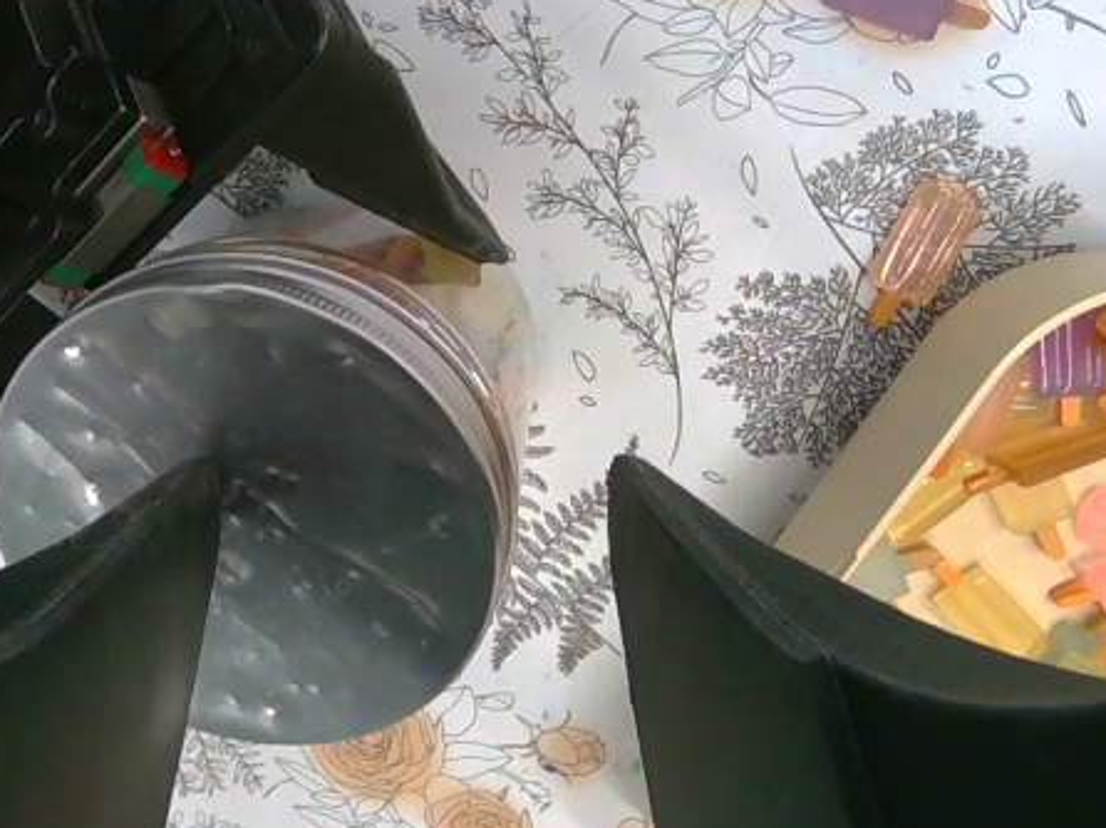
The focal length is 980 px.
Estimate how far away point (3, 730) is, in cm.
7.3
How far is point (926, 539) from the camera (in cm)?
23.3
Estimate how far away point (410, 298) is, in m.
0.156
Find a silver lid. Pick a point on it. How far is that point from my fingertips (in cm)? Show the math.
Where the fingertips would meet: pixel (413, 483), depth ≈ 14.9 cm
Silver lid: pixel (281, 360), depth ≈ 13.9 cm
Ahead = object depth - fingertip depth = 13.9 - 14.9 = -1.0 cm
Right of the fingertips ≈ -1.9 cm
Down from the fingertips ≈ -1.9 cm
Distance = √(ahead² + right² + down²) = √((-1.0)² + (-1.9)² + (-1.9)²) = 2.9 cm
